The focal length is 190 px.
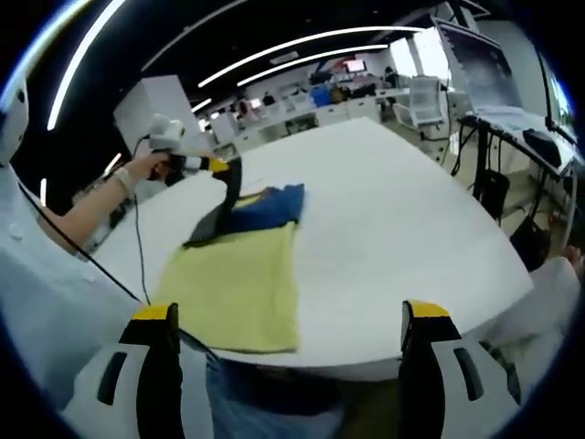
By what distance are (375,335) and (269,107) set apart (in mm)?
2625

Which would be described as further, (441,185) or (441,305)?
(441,185)

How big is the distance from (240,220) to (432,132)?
2662 mm

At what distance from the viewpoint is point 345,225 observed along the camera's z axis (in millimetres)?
341

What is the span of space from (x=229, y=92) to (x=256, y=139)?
4715mm

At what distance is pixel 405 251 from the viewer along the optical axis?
246mm

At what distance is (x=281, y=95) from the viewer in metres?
5.44

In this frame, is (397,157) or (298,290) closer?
(298,290)

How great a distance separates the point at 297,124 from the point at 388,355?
4985mm

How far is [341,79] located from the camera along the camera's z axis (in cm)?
431.6

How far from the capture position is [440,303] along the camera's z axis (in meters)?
0.16

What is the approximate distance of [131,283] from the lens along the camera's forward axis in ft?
1.47

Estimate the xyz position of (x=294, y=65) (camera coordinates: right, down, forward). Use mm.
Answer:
(197, -4966, 4774)

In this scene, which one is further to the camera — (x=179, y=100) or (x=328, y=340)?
(x=179, y=100)

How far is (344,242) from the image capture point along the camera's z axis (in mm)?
308

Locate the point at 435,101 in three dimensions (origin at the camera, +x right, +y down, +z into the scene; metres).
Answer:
(1.594, -1.283, 1.348)

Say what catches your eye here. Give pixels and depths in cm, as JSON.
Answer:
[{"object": "white table", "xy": [393, 229], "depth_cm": 28.7}, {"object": "yellow template", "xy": [233, 288], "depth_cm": 31.2}]

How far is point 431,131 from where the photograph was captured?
1.81 meters
